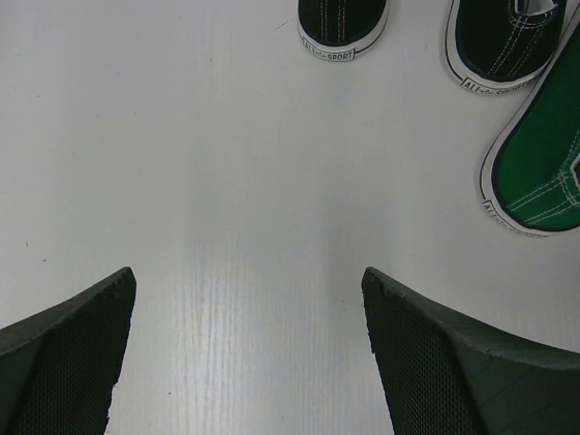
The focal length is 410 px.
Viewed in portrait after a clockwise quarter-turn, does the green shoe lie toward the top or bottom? bottom
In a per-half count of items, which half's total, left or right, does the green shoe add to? right
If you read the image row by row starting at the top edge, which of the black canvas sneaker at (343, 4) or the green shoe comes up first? the black canvas sneaker
